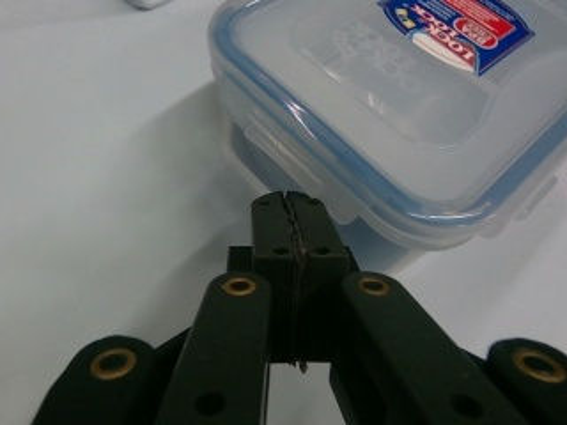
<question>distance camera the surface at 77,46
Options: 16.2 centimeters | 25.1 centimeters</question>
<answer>16.2 centimeters</answer>
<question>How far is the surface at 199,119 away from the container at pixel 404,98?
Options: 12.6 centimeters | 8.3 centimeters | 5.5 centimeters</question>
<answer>8.3 centimeters</answer>
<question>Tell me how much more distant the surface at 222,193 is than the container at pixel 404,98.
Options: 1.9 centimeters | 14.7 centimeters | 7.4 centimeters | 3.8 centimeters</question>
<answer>3.8 centimeters</answer>
